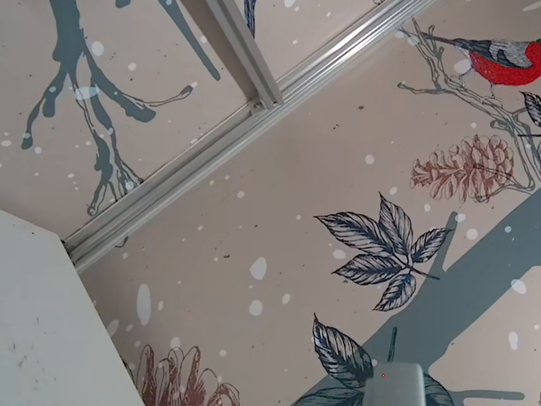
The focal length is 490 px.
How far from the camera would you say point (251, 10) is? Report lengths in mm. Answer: 790 millimetres from the camera.
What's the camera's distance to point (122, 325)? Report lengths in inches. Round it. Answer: About 35 inches from the camera.
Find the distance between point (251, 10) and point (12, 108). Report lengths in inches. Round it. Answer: Estimated: 13 inches.
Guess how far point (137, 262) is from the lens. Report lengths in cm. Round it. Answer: The camera is 91 centimetres from point (137, 262).
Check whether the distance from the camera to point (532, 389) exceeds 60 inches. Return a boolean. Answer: False
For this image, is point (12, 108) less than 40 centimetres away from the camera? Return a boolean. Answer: False
